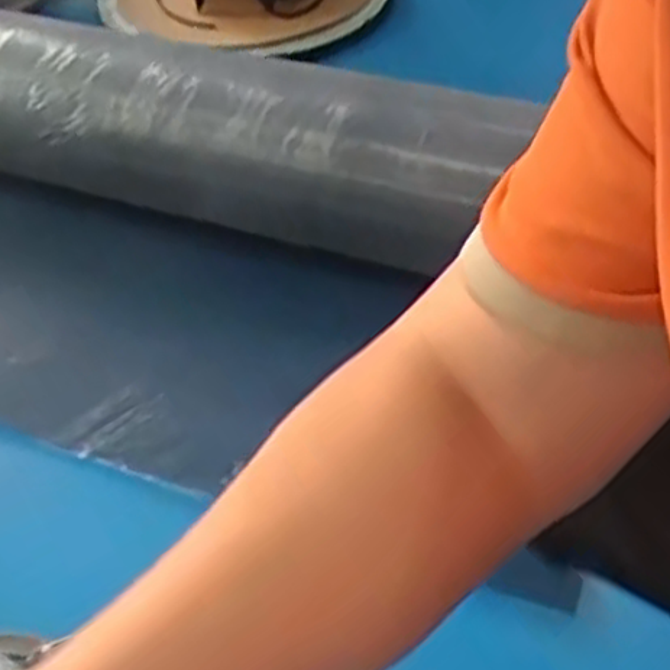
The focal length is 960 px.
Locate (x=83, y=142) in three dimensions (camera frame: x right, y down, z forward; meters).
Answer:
(-0.274, -0.209, 1.040)

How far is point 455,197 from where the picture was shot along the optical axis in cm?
101.4

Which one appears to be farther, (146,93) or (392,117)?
(146,93)

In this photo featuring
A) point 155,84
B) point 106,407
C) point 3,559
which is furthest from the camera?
point 155,84

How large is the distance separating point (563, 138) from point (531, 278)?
0.152 ft

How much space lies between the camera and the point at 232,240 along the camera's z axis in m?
1.040

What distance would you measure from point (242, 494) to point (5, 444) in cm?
59.4

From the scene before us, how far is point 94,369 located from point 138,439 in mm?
144

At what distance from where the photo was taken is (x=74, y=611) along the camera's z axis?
825 mm

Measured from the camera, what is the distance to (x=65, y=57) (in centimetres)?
106.9

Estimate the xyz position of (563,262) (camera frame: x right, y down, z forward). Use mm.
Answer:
(72, -23, 299)

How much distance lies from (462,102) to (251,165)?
0.229m

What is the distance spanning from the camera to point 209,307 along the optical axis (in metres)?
1.051

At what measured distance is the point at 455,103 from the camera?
94.3 cm

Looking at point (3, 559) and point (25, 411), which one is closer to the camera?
point (3, 559)

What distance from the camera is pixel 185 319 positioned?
1045mm

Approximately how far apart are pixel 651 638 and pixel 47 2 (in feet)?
4.462

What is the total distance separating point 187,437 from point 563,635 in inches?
16.10

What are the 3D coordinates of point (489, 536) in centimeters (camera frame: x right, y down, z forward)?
(5.7, 7.4, 35.7)

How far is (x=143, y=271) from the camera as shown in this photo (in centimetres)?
101.0

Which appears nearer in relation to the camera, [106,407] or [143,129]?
[106,407]

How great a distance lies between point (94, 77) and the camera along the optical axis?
1048mm

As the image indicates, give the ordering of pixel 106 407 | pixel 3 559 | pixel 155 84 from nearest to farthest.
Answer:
pixel 3 559
pixel 106 407
pixel 155 84
